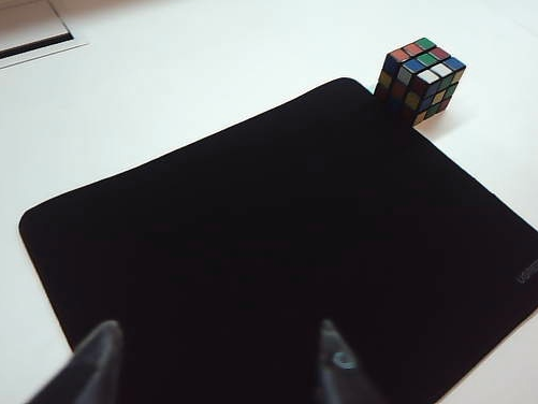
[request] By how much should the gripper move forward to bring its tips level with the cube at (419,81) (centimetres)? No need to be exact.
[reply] about 38 cm
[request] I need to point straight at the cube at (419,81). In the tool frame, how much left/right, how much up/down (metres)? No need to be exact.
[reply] 0.16 m right, 0.09 m down
